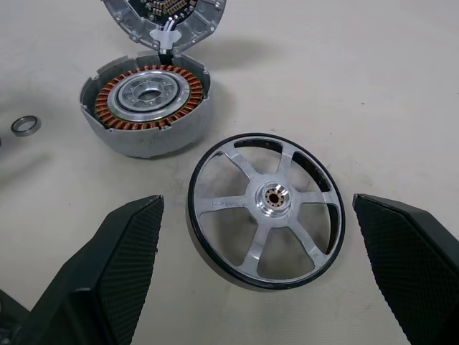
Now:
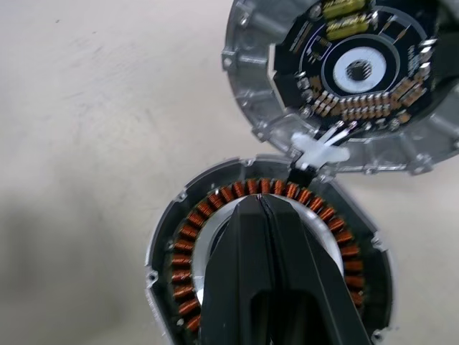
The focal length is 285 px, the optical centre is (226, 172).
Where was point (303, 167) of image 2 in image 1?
[164, 52]
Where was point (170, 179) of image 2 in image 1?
hidden
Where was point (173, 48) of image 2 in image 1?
[87, 34]
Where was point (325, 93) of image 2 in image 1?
[154, 2]
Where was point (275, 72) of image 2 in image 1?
out of view
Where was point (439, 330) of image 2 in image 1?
[258, 116]
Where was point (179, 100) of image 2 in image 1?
[96, 57]
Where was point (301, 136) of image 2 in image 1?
[154, 30]
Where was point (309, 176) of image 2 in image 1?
[169, 58]
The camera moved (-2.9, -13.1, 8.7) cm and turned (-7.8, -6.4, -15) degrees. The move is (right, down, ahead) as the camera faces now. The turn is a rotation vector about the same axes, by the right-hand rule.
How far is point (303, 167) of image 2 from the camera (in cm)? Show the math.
Match in image 1: (164, 52)
Lens distortion: small
Without the rotation = (164, 52) rotated by (7.8, 6.4, 15) degrees = (233, -3)
Disparity in y = -3 - 167 = -170 px
Pixels from centre = -3 - 172 = -175 px
Depth = (focal length · move down - pixels from centre · move ahead) / disparity = (285 · (-13.1) - (-175) · 8.7) / (-170) = (-3733.5 - (-1522.5)) / (-170) = -2211 / (-170) = 13.0 cm
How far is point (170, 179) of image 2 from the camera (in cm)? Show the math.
Match in image 1: hidden, so can't triangulate
Depth by eye ≈ 15.7 cm
